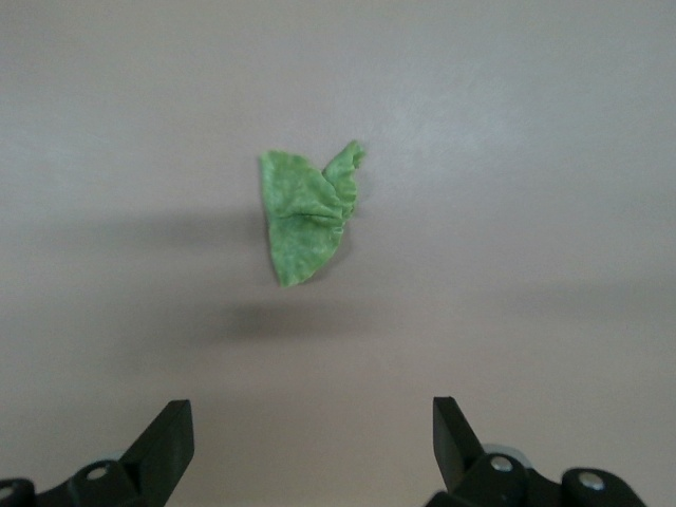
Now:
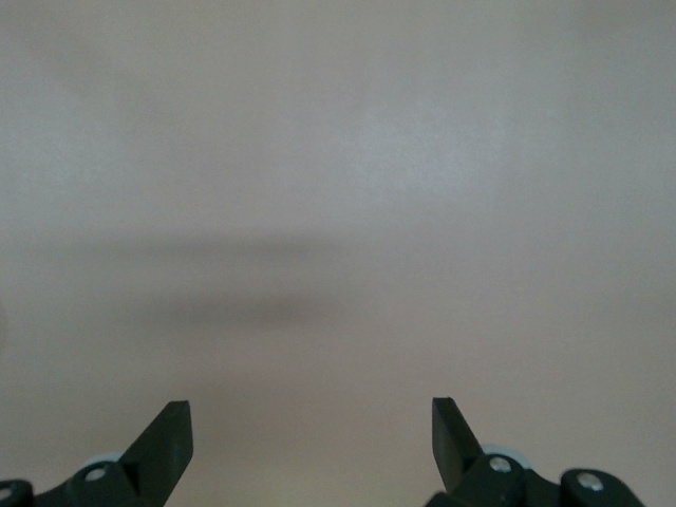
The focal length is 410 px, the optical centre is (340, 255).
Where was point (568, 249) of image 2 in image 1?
out of view
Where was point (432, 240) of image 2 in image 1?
[518, 235]
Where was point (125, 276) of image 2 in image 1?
[45, 311]
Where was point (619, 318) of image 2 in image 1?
out of view
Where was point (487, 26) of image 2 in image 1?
out of view
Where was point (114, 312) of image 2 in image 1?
[35, 364]
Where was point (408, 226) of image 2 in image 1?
[479, 215]
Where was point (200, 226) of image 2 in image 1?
[151, 230]
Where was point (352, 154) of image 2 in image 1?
[385, 102]
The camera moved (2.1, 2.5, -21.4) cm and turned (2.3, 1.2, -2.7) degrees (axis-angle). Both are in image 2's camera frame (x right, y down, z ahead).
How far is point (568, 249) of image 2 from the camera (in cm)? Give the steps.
In image 1: out of view, so can't triangulate
Estimated depth ≈ 58.0 cm
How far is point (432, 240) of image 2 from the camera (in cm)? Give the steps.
In image 1: (518, 235)
Lens distortion: small
Corrected for the turn = (518, 235) rotated by (-2.3, -1.2, 2.7) degrees = (508, 260)
Disparity in x = 508 - 432 = 76 px
Pixels from centre = 508 - 340 = 168 px
Depth = (focal length × move right - pixels from centre × move ahead) / disparity = (410 × 2.1 - 168 × (-21.4)) / 76 = (861 - (-3595.2)) / 76 = 4456.2 / 76 = 58.6 cm
